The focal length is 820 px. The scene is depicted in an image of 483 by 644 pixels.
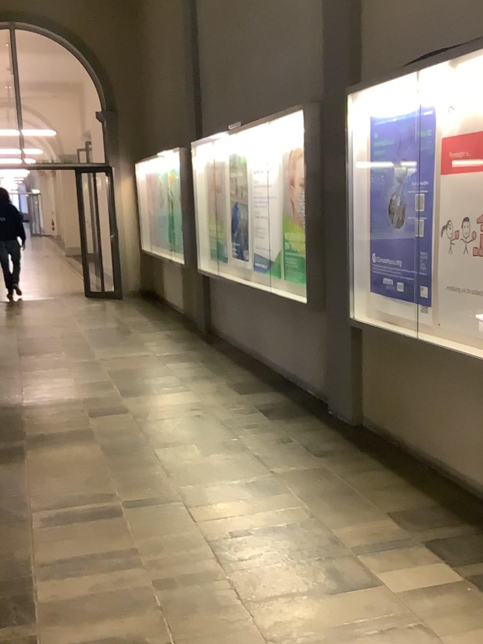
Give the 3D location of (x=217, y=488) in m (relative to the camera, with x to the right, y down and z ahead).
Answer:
(-0.13, 0.90, 4.43)

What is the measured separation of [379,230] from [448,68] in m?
1.07

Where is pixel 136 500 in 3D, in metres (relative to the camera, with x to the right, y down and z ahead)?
(-0.55, 0.93, 4.30)

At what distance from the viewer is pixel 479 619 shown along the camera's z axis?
292 centimetres

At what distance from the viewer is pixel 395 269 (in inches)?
187

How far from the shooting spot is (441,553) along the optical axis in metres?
3.51

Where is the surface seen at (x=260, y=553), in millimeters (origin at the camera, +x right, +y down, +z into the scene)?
(82, 1025, 3584)

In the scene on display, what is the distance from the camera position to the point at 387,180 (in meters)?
4.69

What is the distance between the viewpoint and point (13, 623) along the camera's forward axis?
3.06 metres

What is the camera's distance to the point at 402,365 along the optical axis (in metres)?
4.94

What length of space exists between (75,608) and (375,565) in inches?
48.8

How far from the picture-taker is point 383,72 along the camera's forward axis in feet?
15.8

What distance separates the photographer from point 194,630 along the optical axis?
2941 millimetres

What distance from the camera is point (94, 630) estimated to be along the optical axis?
297cm
